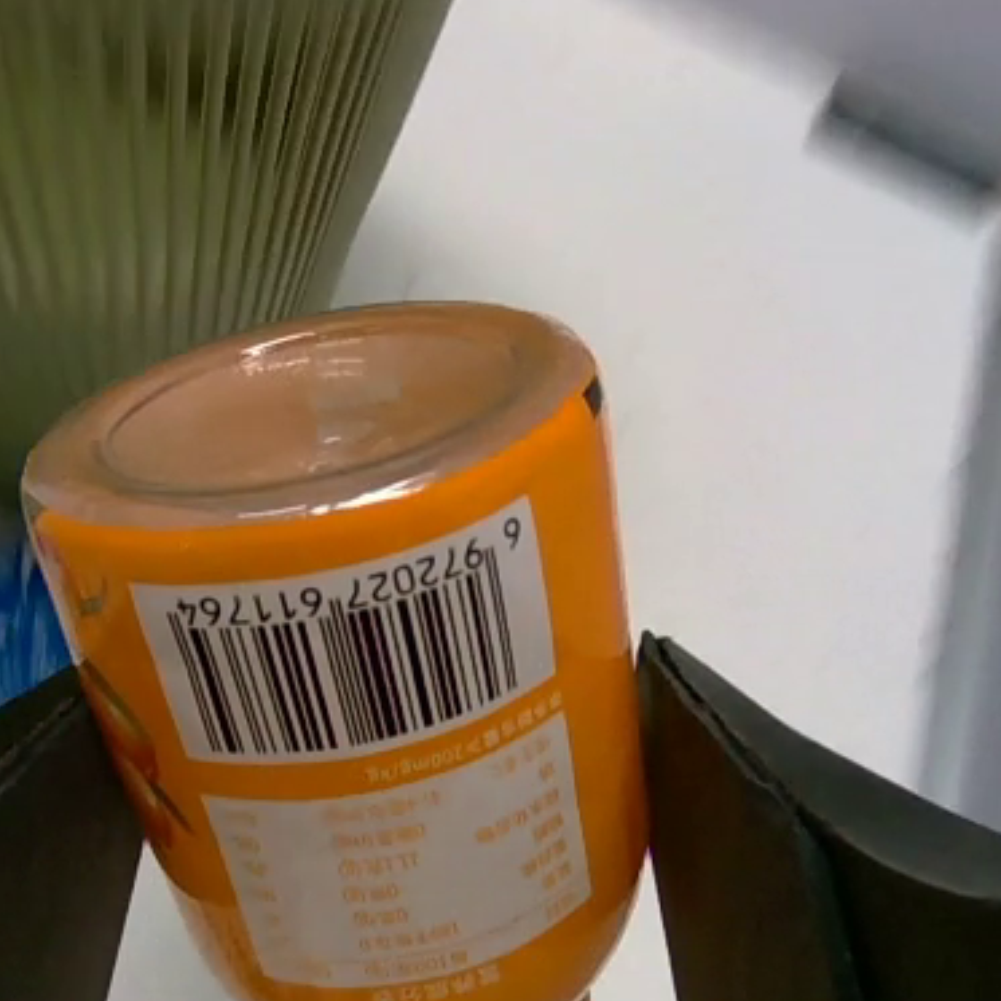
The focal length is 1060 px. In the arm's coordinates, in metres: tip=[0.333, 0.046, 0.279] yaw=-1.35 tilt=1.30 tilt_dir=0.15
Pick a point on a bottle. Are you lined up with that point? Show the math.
Bottle: at (328, 540)
Spot straight below the gripper: (401, 658)
Gap right in the image ≈ -0.018 m
Gap up in the image ≈ -0.007 m, ignoring height (the point only appears above the landing spot because of the viewpoint)
Image right, in the arm's axes = (cos(yaw), sin(yaw)) = (cos(-1.35), sin(-1.35)) = (0.219, -0.976)
Image up, in the arm's axes = (-sin(yaw), cos(yaw)) = (0.976, 0.219)
Move = gap right · image right + gap up · image up = -0.018 · (0.219, -0.976) + (-0.007) · (0.976, 0.219) = (-0.011, 0.016) m
New position = tip + move = (0.333, 0.046) + (-0.011, 0.016) = (0.322, 0.062) m
Length of the move = √((-0.011)² + 0.016²) = 0.019 m
Lined up (within 0.02 m)? 0.019 < 0.02, so yes
